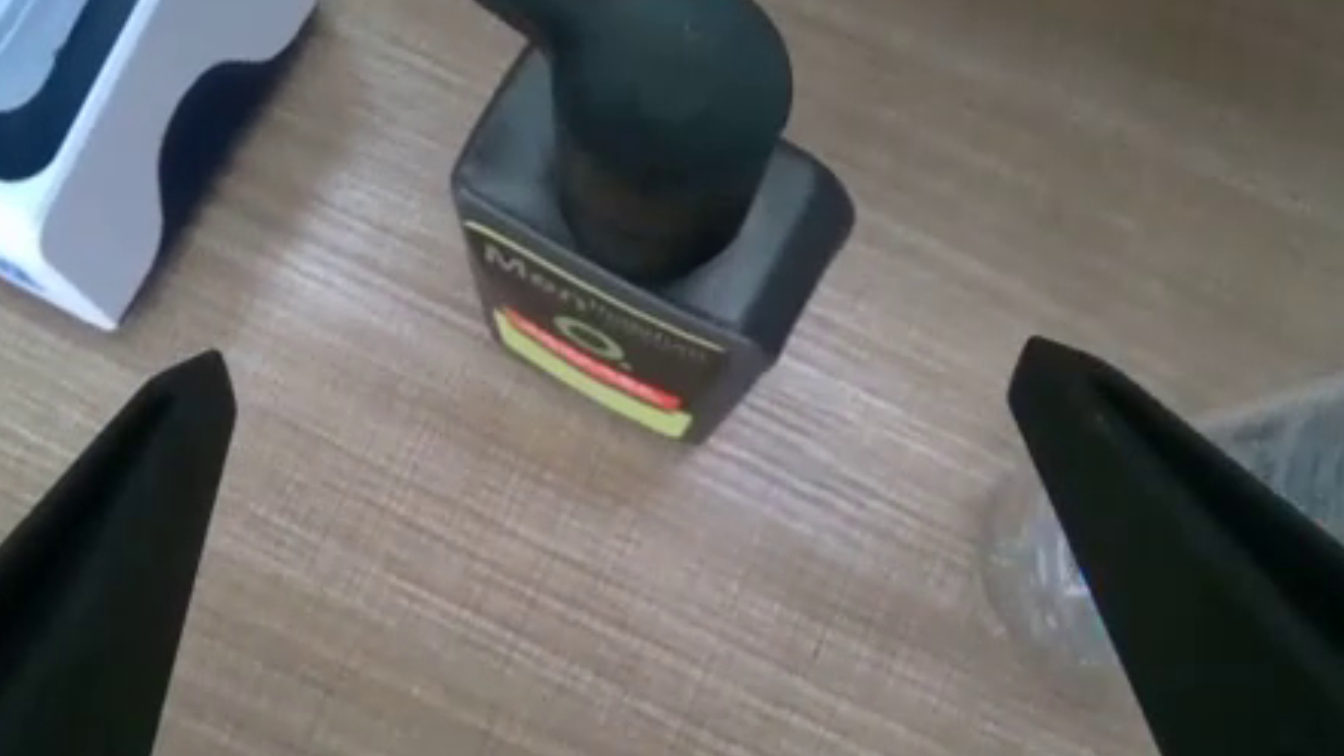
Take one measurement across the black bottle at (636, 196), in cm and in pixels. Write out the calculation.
Real span ≈ 6.4 cm
Endpoints: (459, 162), (845, 237)
Span in pixels = √((845 − 459)² + (237 − 162)²) = 393 px
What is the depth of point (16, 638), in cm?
8.3
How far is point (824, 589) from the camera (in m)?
0.246
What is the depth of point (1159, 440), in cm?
9.7
